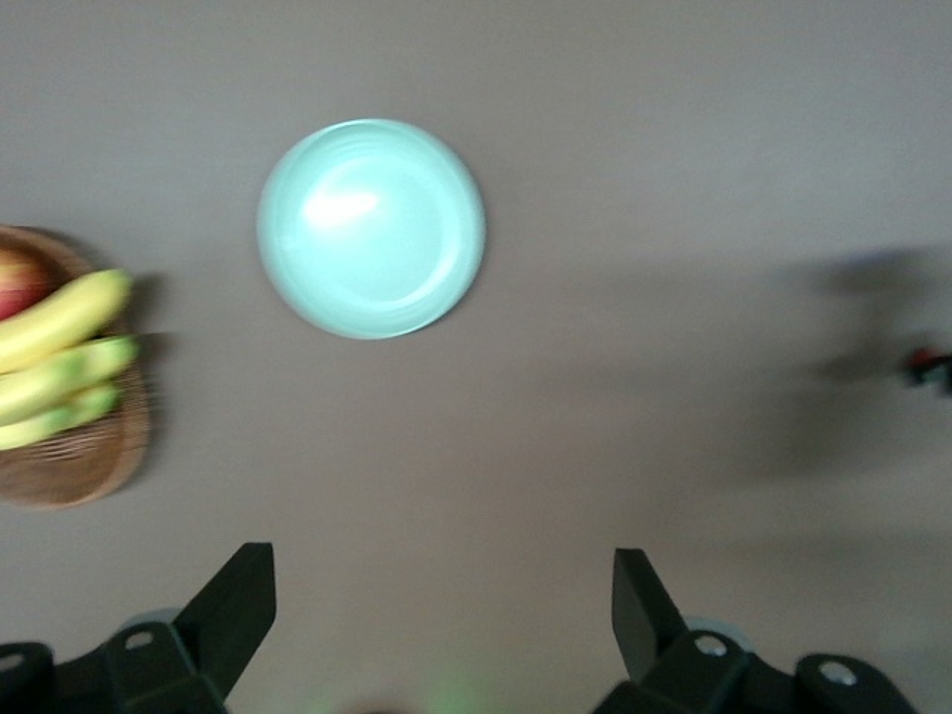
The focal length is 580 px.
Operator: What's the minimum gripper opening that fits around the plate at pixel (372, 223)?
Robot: 21.2 cm
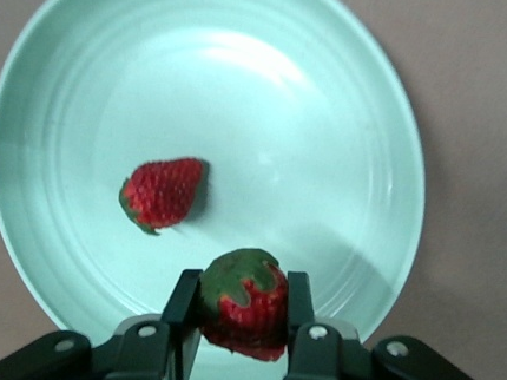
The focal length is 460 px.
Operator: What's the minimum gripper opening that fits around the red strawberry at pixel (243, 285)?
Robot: 2.5 cm
